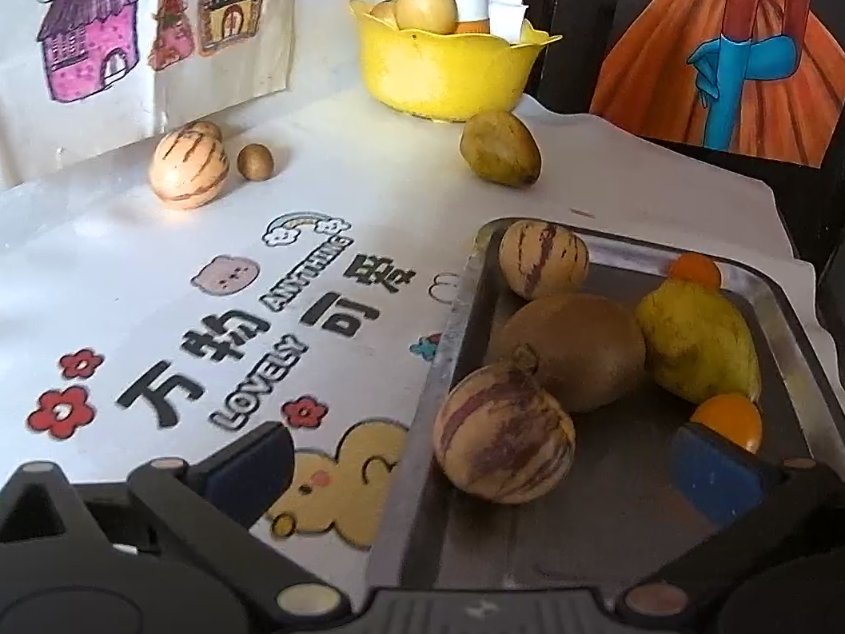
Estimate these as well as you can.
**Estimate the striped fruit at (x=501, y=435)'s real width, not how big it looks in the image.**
around 4.7 cm

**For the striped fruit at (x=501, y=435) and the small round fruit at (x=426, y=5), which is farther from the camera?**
the small round fruit

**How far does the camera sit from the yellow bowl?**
around 50.9 cm

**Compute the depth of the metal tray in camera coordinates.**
around 20.4 cm

